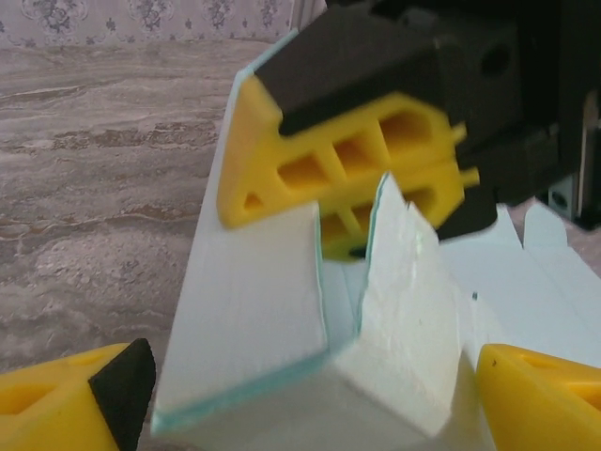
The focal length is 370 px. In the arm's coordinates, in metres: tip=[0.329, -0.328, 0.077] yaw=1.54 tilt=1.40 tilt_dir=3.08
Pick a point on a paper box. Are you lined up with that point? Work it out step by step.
Paper box: at (299, 351)
Where the gripper would land if it went straight down: (310, 364)
Gap right in the picture ≈ -0.008 m
Gap up in the picture ≈ -0.016 m, after correcting for the viewing angle (in raw pixels, the point is above the landing spot)
Picture right, in the arm's axes = (cos(yaw), sin(yaw)) = (cos(1.54), sin(1.54)) = (0.031, 1.000)
Picture up, in the arm's axes = (-sin(yaw), cos(yaw)) = (-1.000, 0.031)
Move = gap right × picture right + gap up × picture up = -0.008 × (0.031, 1.000) + (-0.016) × (-1.000, 0.031) = (0.016, -0.008) m
Target = tip + move = (0.329, -0.328) + (0.016, -0.008) = (0.345, -0.336) m
Distance to move = √(0.016² + (-0.008)²) = 0.018 m
Lined up (within 0.02 m)? 0.018 < 0.02, so yes
